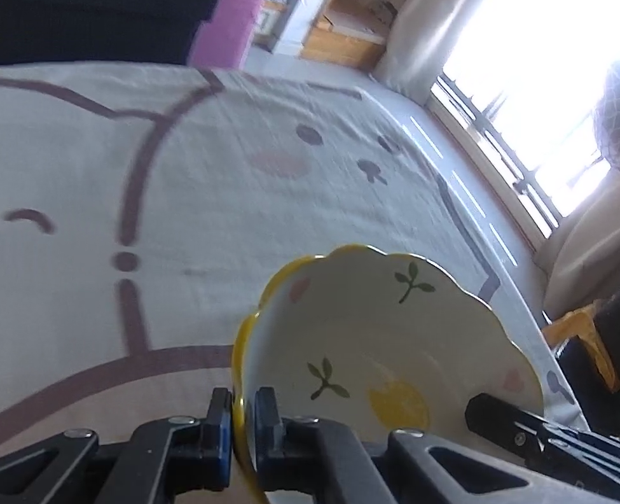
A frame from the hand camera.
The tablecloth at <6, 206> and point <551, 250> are 2.296 metres apart.
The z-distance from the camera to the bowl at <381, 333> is 0.208 metres.
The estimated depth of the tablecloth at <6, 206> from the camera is 0.210 metres.
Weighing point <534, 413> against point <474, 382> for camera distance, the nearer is point <534, 413>.
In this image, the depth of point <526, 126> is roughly 2.315 metres.
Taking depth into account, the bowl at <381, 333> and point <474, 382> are 0.051 metres apart.
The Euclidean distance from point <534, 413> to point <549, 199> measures 2.352 metres.
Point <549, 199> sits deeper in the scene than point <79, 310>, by 2.008 metres.
